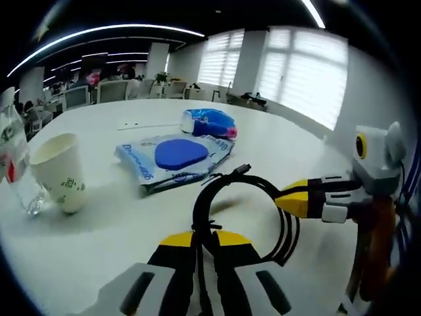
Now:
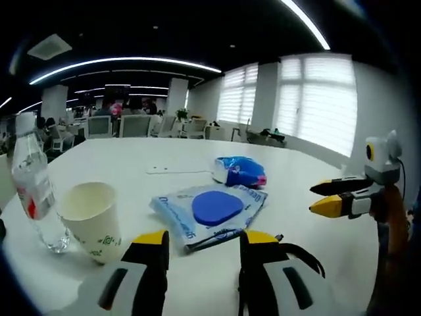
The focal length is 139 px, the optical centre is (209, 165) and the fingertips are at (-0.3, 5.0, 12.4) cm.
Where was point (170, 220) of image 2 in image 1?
[130, 164]
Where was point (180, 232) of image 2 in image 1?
[137, 173]
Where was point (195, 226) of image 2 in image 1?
[155, 169]
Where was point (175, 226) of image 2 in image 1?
[134, 168]
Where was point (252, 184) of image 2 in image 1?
[221, 135]
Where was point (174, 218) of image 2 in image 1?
[134, 162]
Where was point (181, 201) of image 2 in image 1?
[144, 148]
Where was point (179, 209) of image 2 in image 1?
[141, 154]
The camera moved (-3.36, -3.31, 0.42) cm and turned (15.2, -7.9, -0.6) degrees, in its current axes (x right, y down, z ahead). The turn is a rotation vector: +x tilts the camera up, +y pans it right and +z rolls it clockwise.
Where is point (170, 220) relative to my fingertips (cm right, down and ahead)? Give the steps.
Same point in image 1: (130, 164)
Lens distortion: too large to triangulate
Depth by eye ≈ 18.5 cm
Right of the camera ≈ -5.8 cm
Down from the camera ≈ 8.0 cm
From the fingertips = (right, down, depth) - fingertips = (-5.8, 8.0, 18.5) - (-0.3, 5.0, 12.4) = (-5.5, 3.0, 6.1) cm
Is that point where the fingertips would close? no
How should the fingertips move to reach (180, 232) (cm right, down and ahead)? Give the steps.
Same point in image 1: (137, 173)
Lens distortion: too large to triangulate
Depth by eye ≈ 16.9 cm
Right of the camera ≈ -3.9 cm
Down from the camera ≈ 8.9 cm
From the fingertips = (right, down, depth) - fingertips = (-3.9, 8.9, 16.9) - (-0.3, 5.0, 12.4) = (-3.6, 3.9, 4.5) cm
Is that point where the fingertips would close? no
